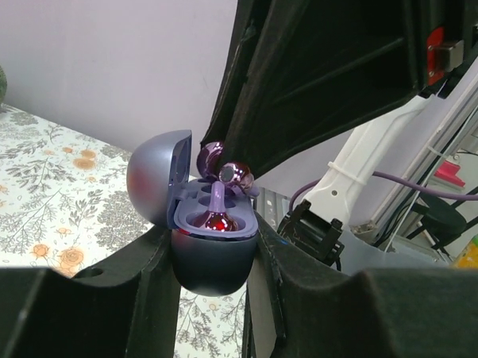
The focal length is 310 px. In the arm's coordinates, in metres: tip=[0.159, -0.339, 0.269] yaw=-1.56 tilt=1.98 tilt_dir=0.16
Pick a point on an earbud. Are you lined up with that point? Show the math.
Earbud: pixel (216, 220)
Going straight down, the gripper lands: below the picture
Error right in the picture ≈ -0.009 m
Error up in the picture ≈ -0.048 m (measured in the arm's xy plane; from this camera angle, the point appears above the landing spot)
Picture right, in the arm's axes = (cos(yaw), sin(yaw)) = (cos(-1.56), sin(-1.56)) = (0.011, -1.000)
Picture up, in the arm's axes = (-sin(yaw), cos(yaw)) = (1.000, 0.011)
Move = error right × picture right + error up × picture up = -0.009 × (0.011, -1.000) + (-0.048) × (1.000, 0.011) = (-0.048, 0.008) m
Goal = tip + move = (0.159, -0.339) + (-0.048, 0.008) = (0.111, -0.331) m
Length of the move = √((-0.048)² + 0.008²) = 0.049 m
Lined up (within 0.02 m)? 0.049 ≥ 0.02, so no
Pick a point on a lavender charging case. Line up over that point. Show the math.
Lavender charging case: pixel (212, 261)
Going straight down, the gripper lands: below the picture
Error right in the picture ≈ -0.007 m
Error up in the picture ≈ -0.057 m (measured in the arm's xy plane; from this camera angle, the point appears above the landing spot)
Picture right, in the arm's axes = (cos(yaw), sin(yaw)) = (cos(-1.56), sin(-1.56)) = (0.011, -1.000)
Picture up, in the arm's axes = (-sin(yaw), cos(yaw)) = (1.000, 0.011)
Move = error right × picture right + error up × picture up = -0.007 × (0.011, -1.000) + (-0.057) × (1.000, 0.011) = (-0.057, 0.006) m
Goal = tip + move = (0.159, -0.339) + (-0.057, 0.006) = (0.102, -0.333) m
Length of the move = √((-0.057)² + 0.006²) = 0.057 m
Lined up already (within 0.02 m)? 0.057 ≥ 0.02, so no
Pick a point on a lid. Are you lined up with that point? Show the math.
Lid: pixel (159, 163)
Going straight down, the gripper lands: below the picture
Error right in the picture ≈ -0.030 m
Error up in the picture ≈ -0.047 m (measured in the arm's xy plane; from this camera angle, the point appears above the landing spot)
Picture right, in the arm's axes = (cos(yaw), sin(yaw)) = (cos(-1.56), sin(-1.56)) = (0.011, -1.000)
Picture up, in the arm's axes = (-sin(yaw), cos(yaw)) = (1.000, 0.011)
Move = error right × picture right + error up × picture up = -0.030 × (0.011, -1.000) + (-0.047) × (1.000, 0.011) = (-0.047, 0.029) m
Goal = tip + move = (0.159, -0.339) + (-0.047, 0.029) = (0.112, -0.310) m
Length of the move = √((-0.047)² + 0.029²) = 0.055 m
Lined up (within 0.02 m)? 0.055 ≥ 0.02, so no
